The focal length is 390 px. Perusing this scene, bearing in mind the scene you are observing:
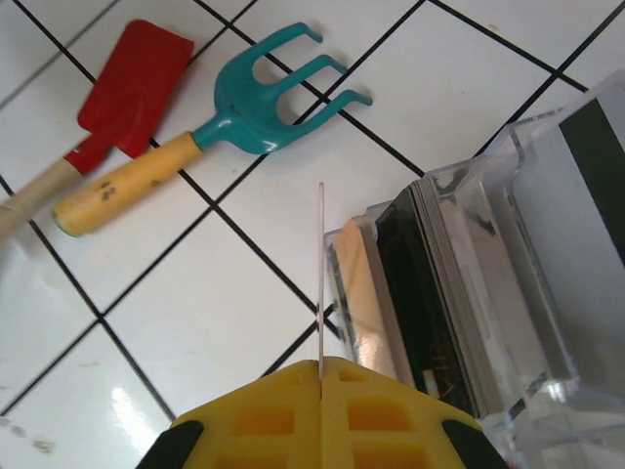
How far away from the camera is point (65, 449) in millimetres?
222

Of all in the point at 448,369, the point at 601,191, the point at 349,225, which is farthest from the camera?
the point at 349,225

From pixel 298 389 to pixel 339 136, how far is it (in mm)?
193

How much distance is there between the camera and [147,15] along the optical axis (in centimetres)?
30.0

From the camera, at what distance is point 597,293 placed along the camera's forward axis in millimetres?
115

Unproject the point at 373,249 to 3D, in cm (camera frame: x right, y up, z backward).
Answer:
(2.6, -0.5, -16.3)

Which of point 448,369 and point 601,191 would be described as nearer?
point 601,191

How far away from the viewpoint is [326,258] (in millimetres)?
220

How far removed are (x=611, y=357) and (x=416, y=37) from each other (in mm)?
217

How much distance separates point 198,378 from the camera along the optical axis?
0.219 metres

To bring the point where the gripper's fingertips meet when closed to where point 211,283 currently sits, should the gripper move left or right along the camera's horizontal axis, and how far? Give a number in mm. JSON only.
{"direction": "left", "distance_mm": 63}

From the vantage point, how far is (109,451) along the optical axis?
217mm

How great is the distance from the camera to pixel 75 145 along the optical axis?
0.261 m

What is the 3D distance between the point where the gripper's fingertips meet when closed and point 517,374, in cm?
7.3

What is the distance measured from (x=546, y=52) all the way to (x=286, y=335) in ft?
0.753

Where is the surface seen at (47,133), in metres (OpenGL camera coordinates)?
(-0.199, 0.079, -0.287)

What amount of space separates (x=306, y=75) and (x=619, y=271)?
7.48 inches

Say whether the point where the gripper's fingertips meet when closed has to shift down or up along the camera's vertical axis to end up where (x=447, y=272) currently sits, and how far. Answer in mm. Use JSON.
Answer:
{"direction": "up", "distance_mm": 22}

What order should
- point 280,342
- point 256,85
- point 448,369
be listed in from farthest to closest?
1. point 256,85
2. point 280,342
3. point 448,369

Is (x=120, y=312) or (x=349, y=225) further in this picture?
(x=120, y=312)

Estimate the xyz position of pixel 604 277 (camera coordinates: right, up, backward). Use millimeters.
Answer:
(87, -11, -114)

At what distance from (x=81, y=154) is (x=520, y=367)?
277 millimetres

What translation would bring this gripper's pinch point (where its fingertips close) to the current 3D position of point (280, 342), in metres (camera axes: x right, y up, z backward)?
(-0.020, -0.024, -0.123)

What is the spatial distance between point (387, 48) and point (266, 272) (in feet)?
0.543

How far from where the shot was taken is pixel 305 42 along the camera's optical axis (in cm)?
26.5

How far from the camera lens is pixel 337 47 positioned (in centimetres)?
25.9

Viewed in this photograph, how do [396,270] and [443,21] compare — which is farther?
[443,21]
